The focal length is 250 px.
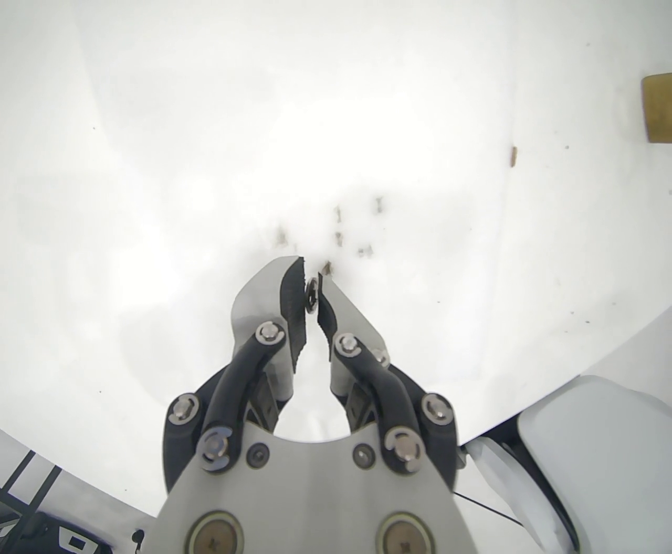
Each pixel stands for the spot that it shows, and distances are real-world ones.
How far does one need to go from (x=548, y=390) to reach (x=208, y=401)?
1.031 ft

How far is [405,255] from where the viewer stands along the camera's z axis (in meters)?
0.156

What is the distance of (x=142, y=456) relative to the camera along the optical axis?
19.5cm

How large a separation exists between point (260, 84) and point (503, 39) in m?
0.127

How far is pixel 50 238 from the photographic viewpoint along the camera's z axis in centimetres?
12.5

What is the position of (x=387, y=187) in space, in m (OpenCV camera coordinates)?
(0.038, -0.051, 0.138)

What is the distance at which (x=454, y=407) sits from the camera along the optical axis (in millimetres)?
221

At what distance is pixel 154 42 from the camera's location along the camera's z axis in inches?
3.94

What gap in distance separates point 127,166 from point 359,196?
0.385 ft

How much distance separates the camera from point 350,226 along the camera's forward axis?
14.4cm

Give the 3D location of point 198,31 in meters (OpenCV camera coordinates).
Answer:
(-0.052, -0.108, 0.101)

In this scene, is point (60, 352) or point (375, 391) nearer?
point (375, 391)

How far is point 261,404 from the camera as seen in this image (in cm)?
7.9

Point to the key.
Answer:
(312, 297)

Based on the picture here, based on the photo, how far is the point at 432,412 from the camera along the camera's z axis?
0.232 feet

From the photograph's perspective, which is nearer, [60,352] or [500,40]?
[500,40]

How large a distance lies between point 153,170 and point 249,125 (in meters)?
0.052

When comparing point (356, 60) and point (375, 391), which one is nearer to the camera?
point (375, 391)
